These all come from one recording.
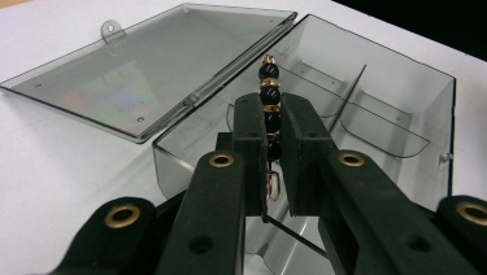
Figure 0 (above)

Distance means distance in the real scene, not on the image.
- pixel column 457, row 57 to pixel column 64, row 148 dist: 407 mm.
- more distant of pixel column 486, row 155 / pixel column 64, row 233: Pixel column 486, row 155.
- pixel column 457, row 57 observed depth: 326 mm.
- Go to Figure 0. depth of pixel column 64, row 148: 163 mm.
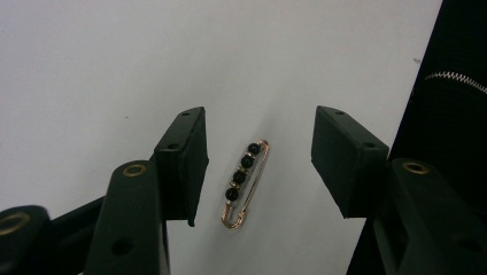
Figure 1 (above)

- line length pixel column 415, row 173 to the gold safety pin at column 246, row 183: 94 mm.
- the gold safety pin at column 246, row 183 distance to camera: 150 mm.
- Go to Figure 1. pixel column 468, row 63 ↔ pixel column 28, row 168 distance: 292 mm.
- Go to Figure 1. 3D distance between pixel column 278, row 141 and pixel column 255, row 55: 62 mm.
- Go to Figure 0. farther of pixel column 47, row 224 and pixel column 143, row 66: Pixel column 143, row 66.
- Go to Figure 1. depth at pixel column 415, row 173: 70 mm.
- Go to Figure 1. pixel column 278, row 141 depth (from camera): 157 mm.
